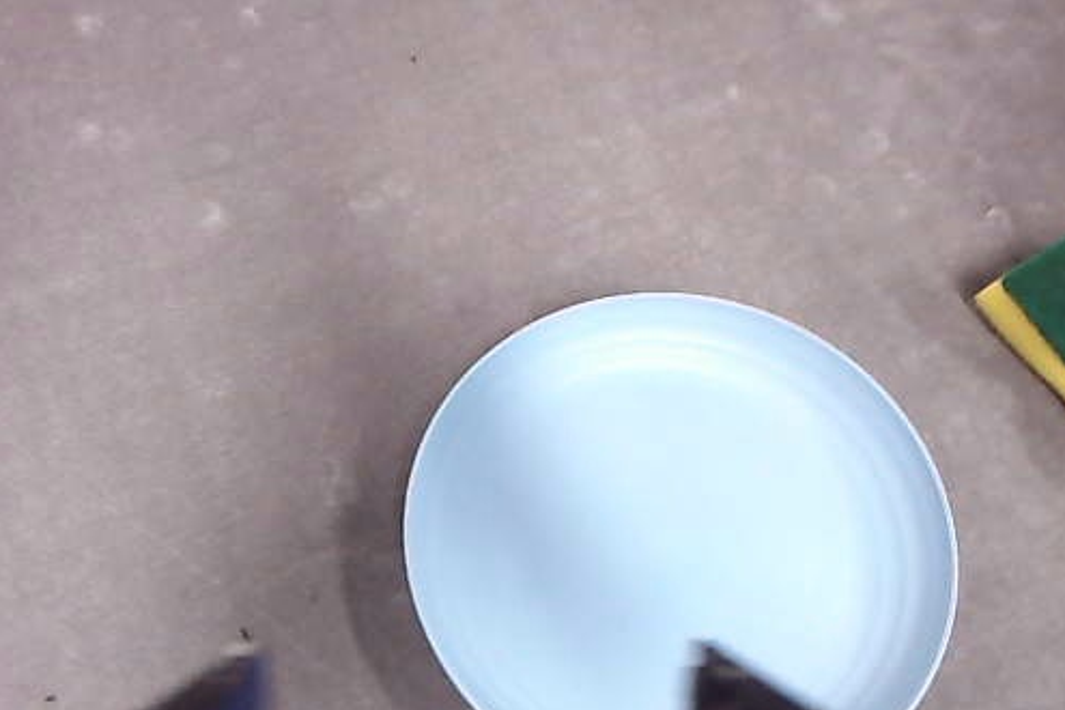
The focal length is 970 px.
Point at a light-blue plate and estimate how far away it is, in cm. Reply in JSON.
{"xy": [663, 472], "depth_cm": 39.3}
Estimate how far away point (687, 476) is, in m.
0.392
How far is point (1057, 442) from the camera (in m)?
0.401
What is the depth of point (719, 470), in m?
0.393
